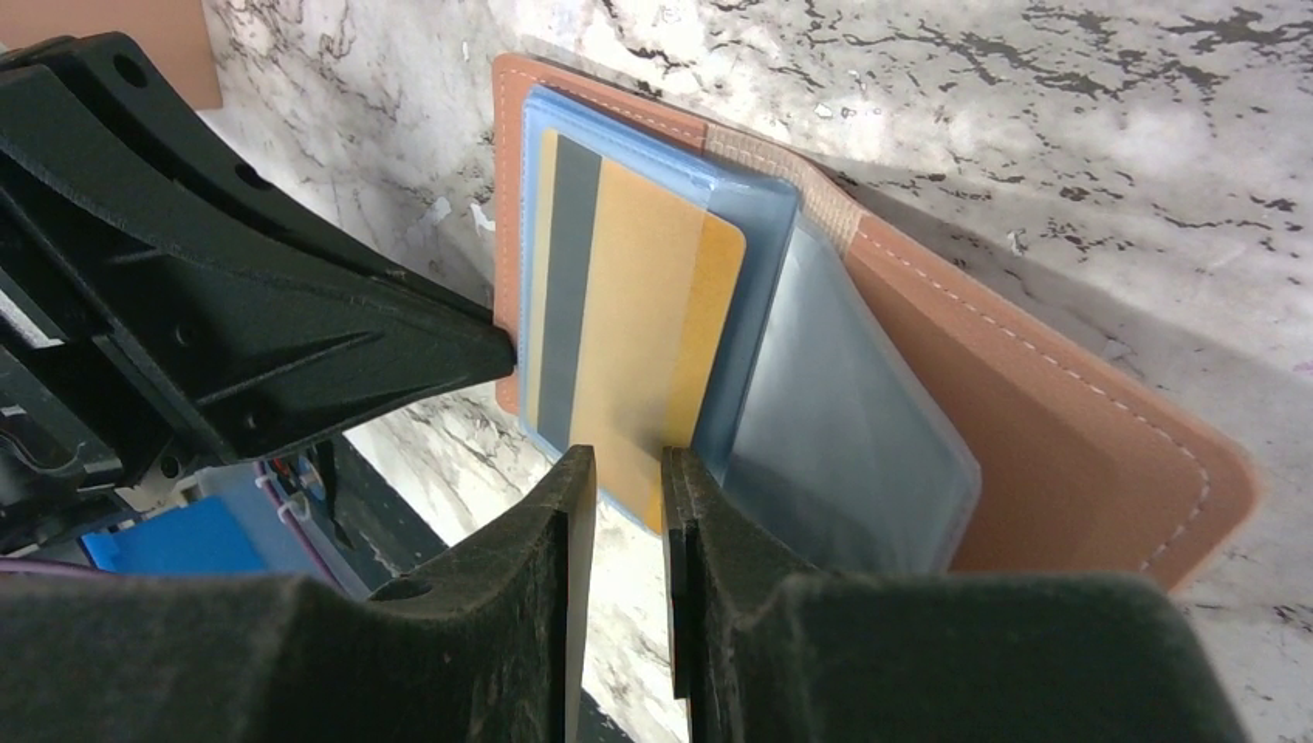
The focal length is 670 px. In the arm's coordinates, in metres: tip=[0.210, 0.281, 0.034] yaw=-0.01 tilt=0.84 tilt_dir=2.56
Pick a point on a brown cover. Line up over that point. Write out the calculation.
Brown cover: at (1118, 483)
Going straight down, the gripper lands at: (649, 447)
Offset right in the picture ≈ 0.085 m
Offset up in the picture ≈ 0.027 m (measured parallel to the ground, though from here the point appears below the landing spot)
Picture right, in the arm's axes = (cos(yaw), sin(yaw)) = (cos(-0.01), sin(-0.01)) = (1.000, -0.010)
Picture up, in the arm's axes = (-sin(yaw), cos(yaw)) = (0.010, 1.000)
Move = offset right × picture right + offset up × picture up = 0.085 × (1.000, -0.010) + 0.027 × (0.010, 1.000) = (0.085, 0.026) m
New position = tip + move = (0.210, 0.281) + (0.085, 0.026) = (0.295, 0.307) m
Length of the move = √(0.085² + 0.026²) = 0.089 m
Lined up before the move (within 0.02 m)? 0.089 ≥ 0.02, so no
